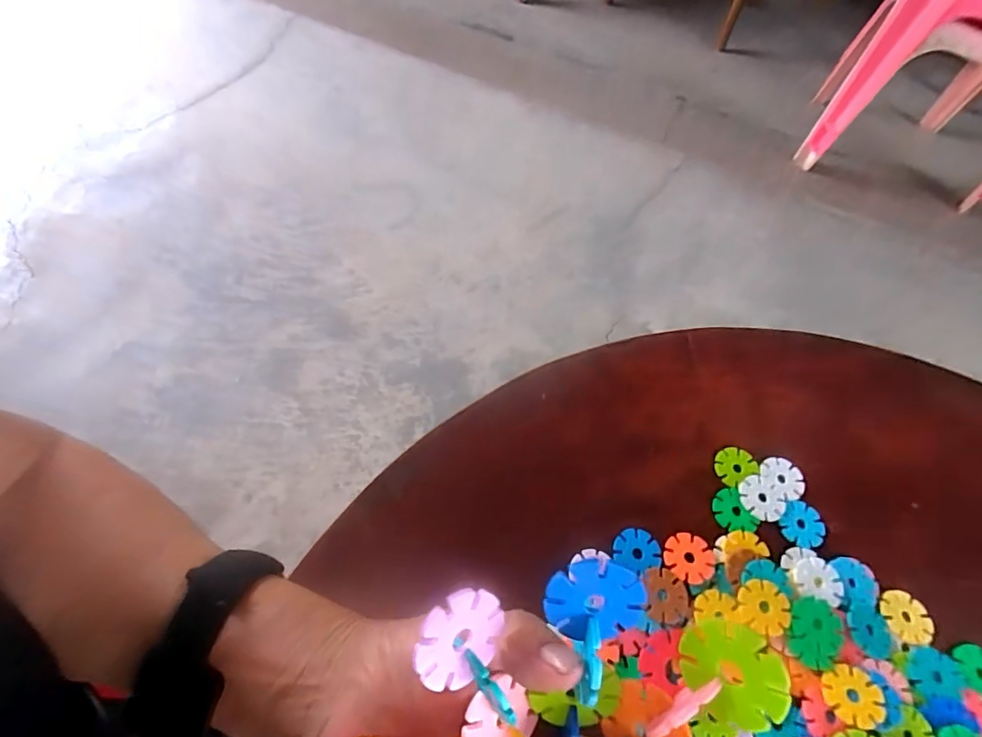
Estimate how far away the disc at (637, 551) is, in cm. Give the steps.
Endpoints: (612, 551), (661, 551)
Real span: about 3.2 cm
Apparent span = 661 - 612 = 49 px
Focal length: about 510 px
Depth = focal length * real span / apparent span = 510 * 3.2 / 49 = 33.3 cm
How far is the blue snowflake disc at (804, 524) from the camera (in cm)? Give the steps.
Endpoints: (801, 500), (801, 547)
Real span: about 3.3 cm
Apparent span = 547 - 500 = 47 px
Depth = focal length * real span / apparent span = 510 * 3.3 / 47 = 35.8 cm
